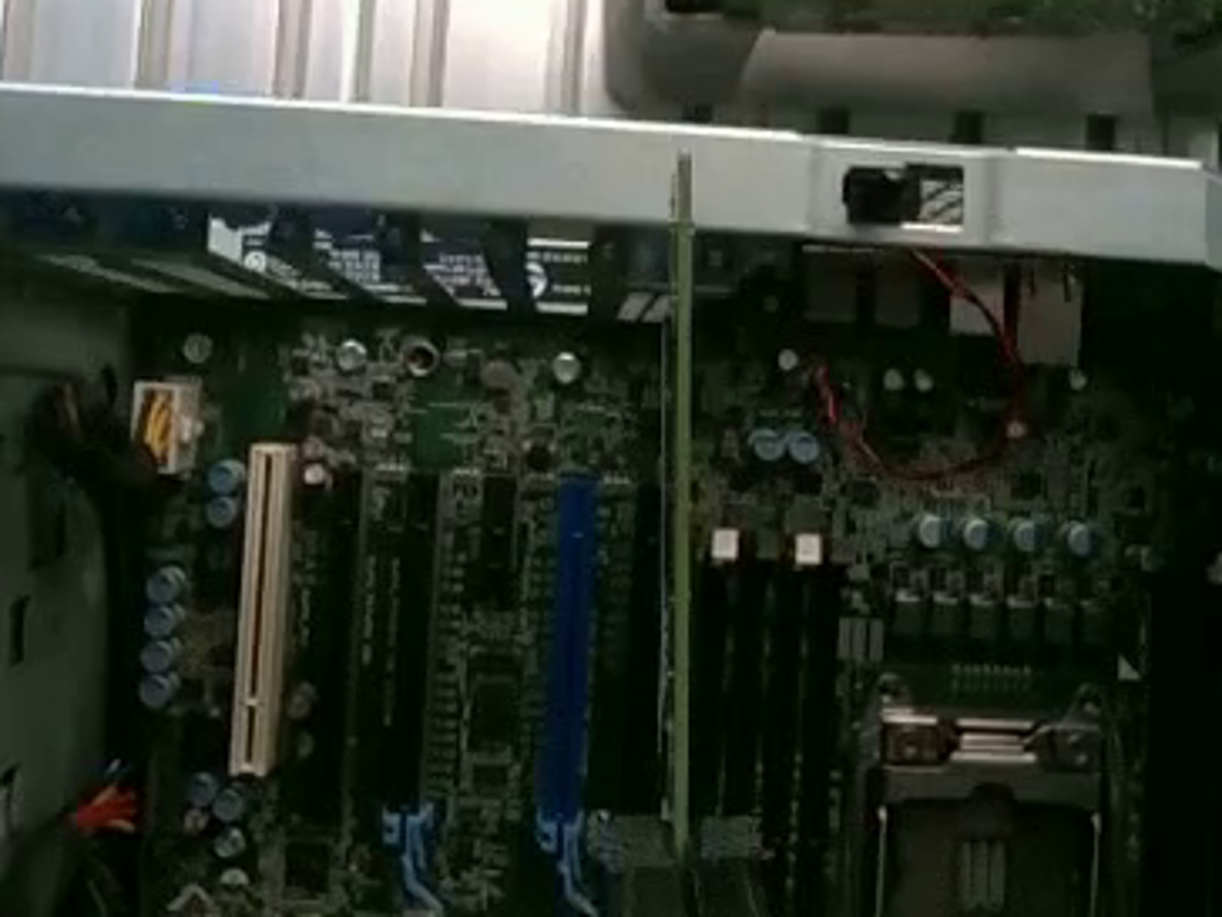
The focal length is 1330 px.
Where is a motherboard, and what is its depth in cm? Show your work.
Location: (407, 636)
Opposite edges: (140, 670), (1139, 615)
Size in pixels = sqrt((1139 - 140)^2 + (670 - 615)^2) = 1001 px
Real size: about 26.9 cm
Depth = focal length * real size / size in pixels = 1330 * 26.9 / 1001 = 35.7 cm
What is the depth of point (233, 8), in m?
0.378
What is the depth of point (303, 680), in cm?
35.4
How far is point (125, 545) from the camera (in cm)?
34.8
